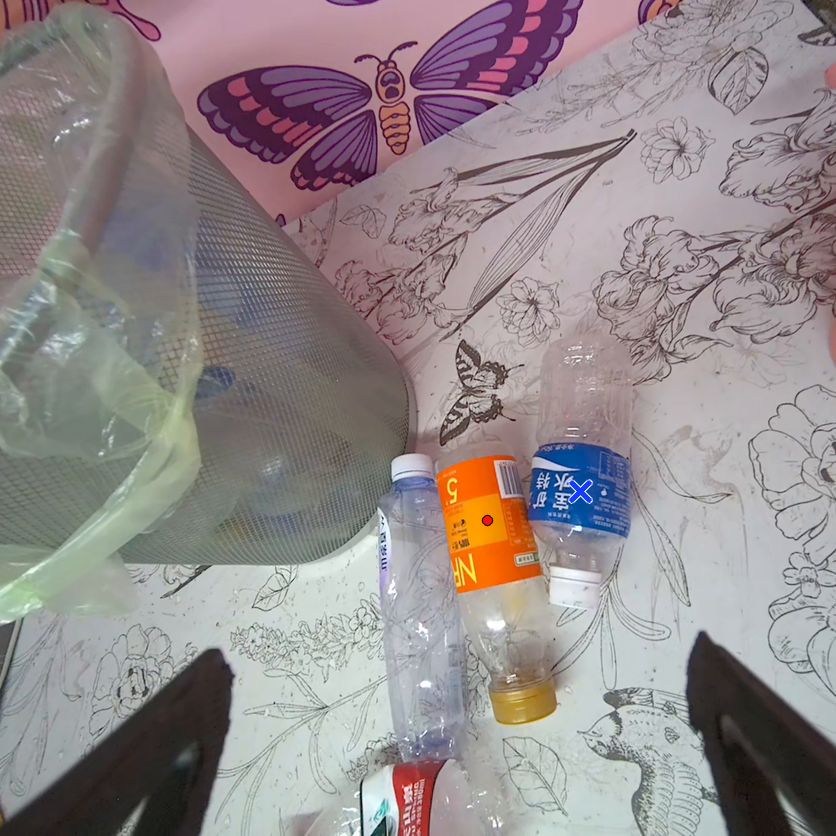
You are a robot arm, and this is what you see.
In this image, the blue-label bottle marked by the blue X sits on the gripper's right.
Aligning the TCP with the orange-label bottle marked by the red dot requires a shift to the right.
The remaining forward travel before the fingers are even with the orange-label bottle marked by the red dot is 18 cm.
